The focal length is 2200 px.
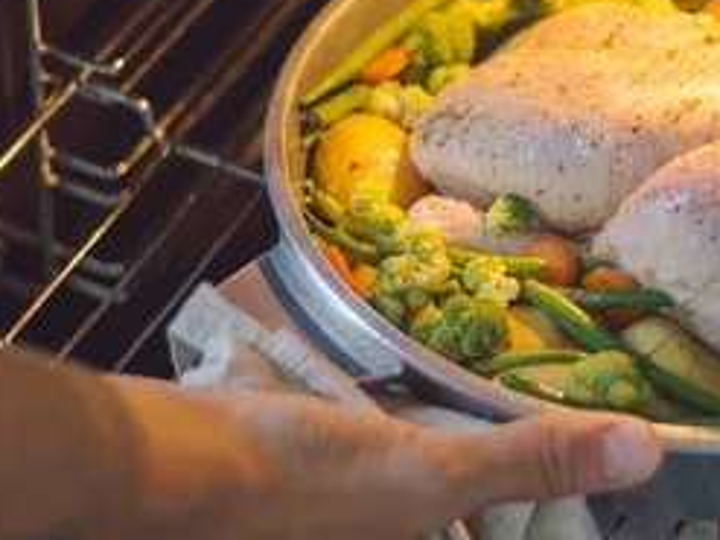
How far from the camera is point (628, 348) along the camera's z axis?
103 centimetres

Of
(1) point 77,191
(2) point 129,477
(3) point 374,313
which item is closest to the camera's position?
(2) point 129,477

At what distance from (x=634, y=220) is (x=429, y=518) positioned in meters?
0.19

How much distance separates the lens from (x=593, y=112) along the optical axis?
1.06 m

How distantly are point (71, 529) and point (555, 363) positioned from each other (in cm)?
32

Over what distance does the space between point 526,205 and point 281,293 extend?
13cm

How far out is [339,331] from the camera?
3.37 feet

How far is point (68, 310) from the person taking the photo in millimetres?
1299

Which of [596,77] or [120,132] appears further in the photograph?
[120,132]

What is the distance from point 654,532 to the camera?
106cm

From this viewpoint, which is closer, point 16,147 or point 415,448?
point 415,448

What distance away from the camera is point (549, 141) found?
3.48 feet

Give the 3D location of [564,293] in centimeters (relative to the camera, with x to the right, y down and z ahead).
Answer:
(10, 1, 104)

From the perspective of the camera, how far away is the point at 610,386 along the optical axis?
100 cm

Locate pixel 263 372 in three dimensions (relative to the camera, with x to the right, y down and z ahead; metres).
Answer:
(-0.04, 0.05, 0.98)

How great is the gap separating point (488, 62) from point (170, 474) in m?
0.38

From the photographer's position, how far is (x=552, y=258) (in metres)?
1.06

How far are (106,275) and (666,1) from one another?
14.3 inches

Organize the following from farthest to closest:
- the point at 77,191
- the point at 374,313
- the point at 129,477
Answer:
the point at 77,191
the point at 374,313
the point at 129,477

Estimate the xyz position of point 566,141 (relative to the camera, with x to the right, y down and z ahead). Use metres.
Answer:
(0.10, -0.06, 1.06)

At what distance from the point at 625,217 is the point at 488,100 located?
10 cm

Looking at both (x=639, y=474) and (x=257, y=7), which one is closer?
(x=639, y=474)

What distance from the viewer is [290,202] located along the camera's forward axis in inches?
41.5
